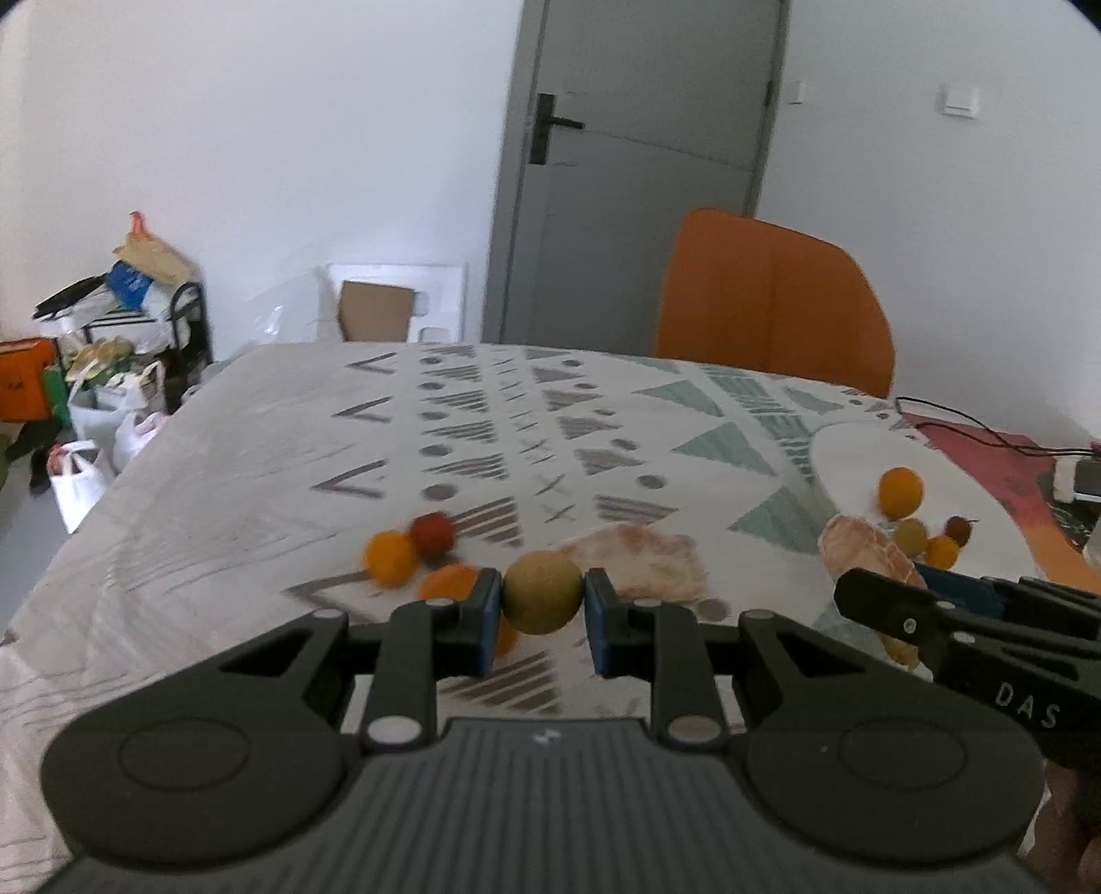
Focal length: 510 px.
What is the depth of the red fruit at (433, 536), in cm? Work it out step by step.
Real size ≈ 2.1 cm
Endpoints: (414, 546), (454, 526)
Apparent size = √((454 - 414)² + (546 - 526)²) = 45 px
Depth = focal length · real size / apparent size = 510 · 2.1 / 45 = 23.8 cm
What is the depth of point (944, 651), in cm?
9.9
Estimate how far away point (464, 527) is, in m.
0.261
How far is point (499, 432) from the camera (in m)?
0.344
